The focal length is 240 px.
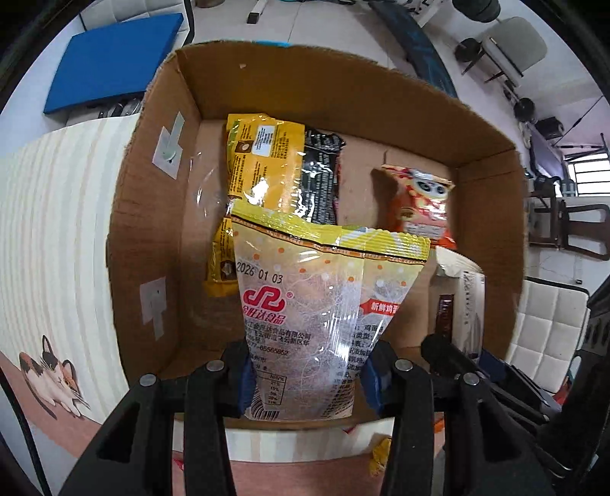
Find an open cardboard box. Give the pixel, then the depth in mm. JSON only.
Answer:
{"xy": [153, 214], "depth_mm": 142}

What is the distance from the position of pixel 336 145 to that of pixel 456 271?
0.146 metres

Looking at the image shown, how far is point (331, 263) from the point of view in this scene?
8.9 cm

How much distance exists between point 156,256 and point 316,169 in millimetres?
147

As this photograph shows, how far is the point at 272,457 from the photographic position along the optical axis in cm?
25.5

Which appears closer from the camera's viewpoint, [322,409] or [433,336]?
[322,409]

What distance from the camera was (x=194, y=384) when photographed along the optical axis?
0.217ft

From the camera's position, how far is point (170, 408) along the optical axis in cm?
6.4

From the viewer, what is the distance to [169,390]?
67 millimetres

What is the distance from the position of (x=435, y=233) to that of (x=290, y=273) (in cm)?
17.7

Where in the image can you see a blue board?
(114, 61)

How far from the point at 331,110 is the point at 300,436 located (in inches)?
15.42

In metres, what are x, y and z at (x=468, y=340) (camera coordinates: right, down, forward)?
(0.111, 0.056, 0.125)

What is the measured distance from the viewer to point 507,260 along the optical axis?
183 mm

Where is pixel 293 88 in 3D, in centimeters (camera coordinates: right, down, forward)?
(-1.0, -13.7, 15.2)

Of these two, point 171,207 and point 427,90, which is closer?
point 427,90

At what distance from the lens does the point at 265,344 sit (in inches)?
3.56

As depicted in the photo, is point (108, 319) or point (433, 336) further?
point (108, 319)

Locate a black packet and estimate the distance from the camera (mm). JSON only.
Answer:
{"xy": [320, 179], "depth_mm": 187}

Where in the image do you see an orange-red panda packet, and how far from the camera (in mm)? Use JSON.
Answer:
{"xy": [419, 202], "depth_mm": 192}

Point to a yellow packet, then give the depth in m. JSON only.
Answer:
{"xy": [263, 160], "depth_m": 0.173}

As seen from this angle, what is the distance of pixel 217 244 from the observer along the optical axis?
0.581 feet
